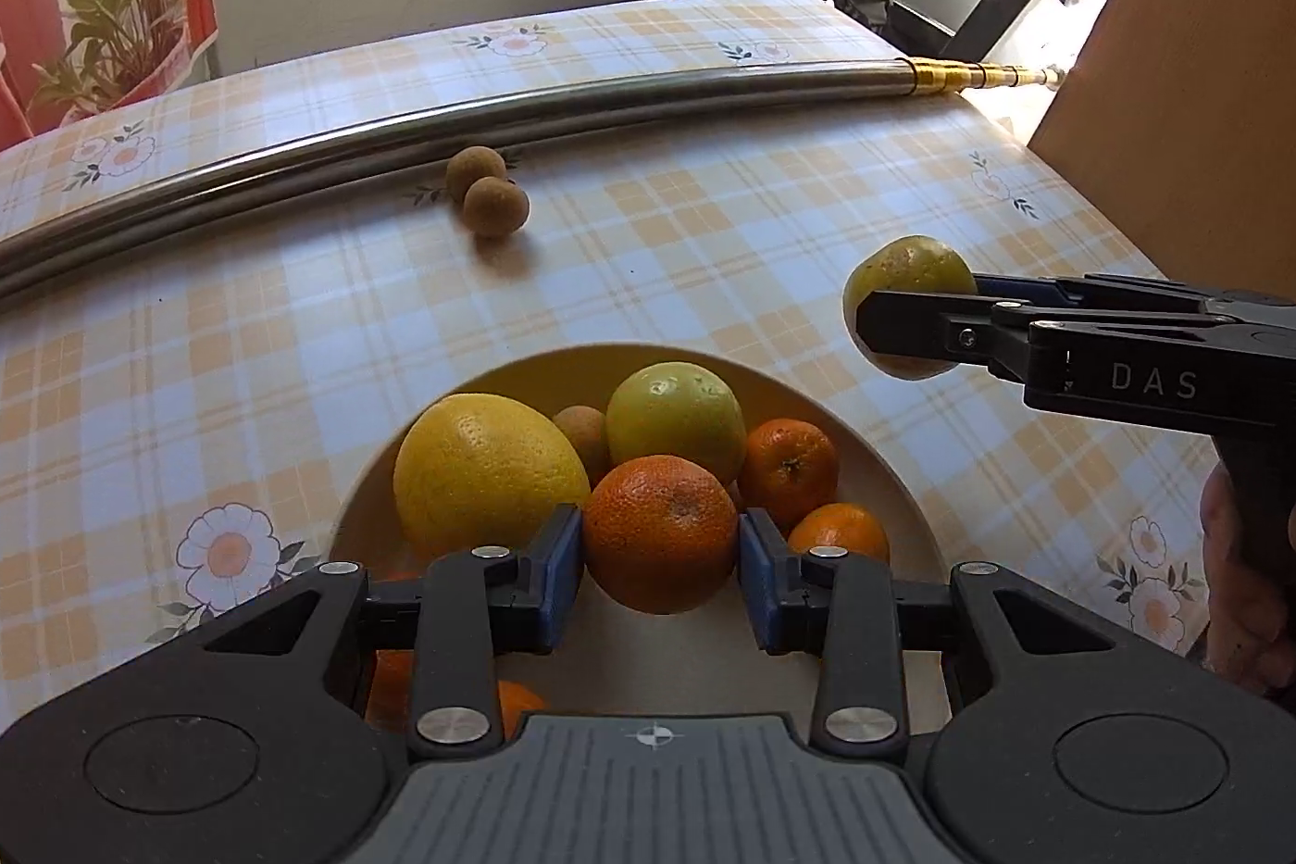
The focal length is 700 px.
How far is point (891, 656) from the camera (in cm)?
7.2
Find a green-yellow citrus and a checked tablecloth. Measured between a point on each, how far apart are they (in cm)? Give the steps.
Green-yellow citrus: pixel (675, 418), depth ≈ 20.6 cm
Checked tablecloth: pixel (206, 361), depth ≈ 23.5 cm
Gap across the image ≈ 18.5 cm
Depth gap = 23.5 − 20.6 = 2.9 cm
Distance = √(gap across the image² + depth gap²) = √(18.5² + 2.9²) = 18.7 cm
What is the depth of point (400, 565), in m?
0.190
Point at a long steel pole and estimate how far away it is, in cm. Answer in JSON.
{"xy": [485, 124], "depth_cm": 32.2}
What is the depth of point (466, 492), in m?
0.169
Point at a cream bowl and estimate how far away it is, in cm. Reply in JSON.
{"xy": [900, 500], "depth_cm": 22.2}
